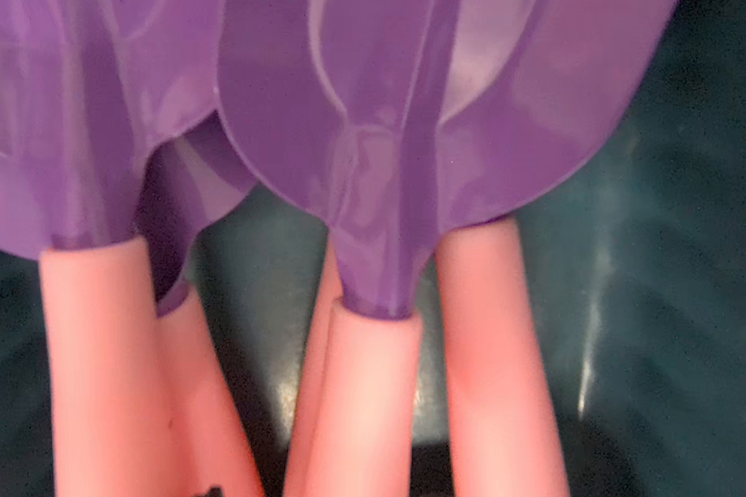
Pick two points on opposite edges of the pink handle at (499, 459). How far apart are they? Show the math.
True size ≈ 2.1 cm
Endpoints: (452, 467), (561, 449)
Apparent size = √((561 - 452)² + (467 - 449)²) = 110 px
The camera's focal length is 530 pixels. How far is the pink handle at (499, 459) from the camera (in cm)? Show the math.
Distance = focal length · true size / apparent size = 530 · 2.1 / 110 = 10.1 cm
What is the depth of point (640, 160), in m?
0.112
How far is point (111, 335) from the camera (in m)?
0.087
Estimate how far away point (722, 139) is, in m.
0.093
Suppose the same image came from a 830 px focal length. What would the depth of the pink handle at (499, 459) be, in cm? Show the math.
Distance = focal length · true size / apparent size = 830 · 2.1 / 110 = 15.8 cm
